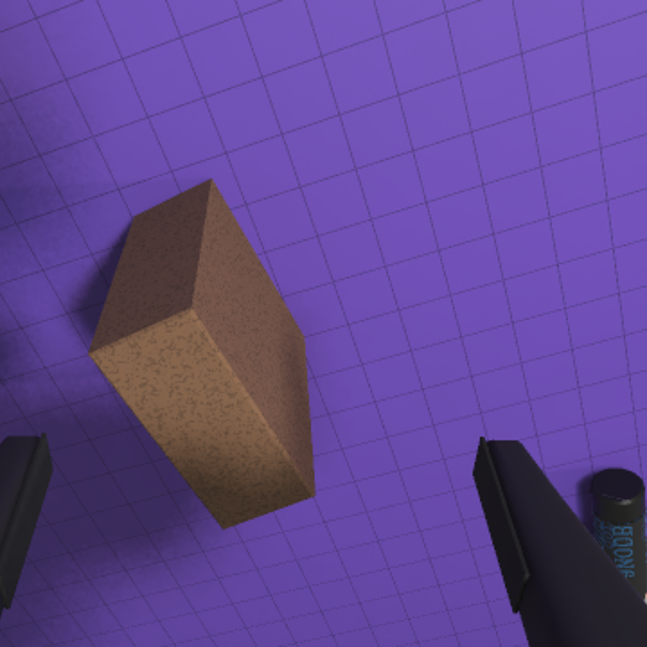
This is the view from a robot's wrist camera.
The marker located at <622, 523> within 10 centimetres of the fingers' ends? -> No.
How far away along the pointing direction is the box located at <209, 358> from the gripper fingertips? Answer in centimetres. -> Estimated 5.1 centimetres.
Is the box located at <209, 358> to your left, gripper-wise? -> Yes.
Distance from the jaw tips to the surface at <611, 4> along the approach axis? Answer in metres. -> Estimated 0.131 metres.
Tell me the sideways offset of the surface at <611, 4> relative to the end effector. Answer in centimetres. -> Probably 9.4 centimetres to the right.
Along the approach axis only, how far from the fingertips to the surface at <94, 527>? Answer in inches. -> Still 4.9 inches.
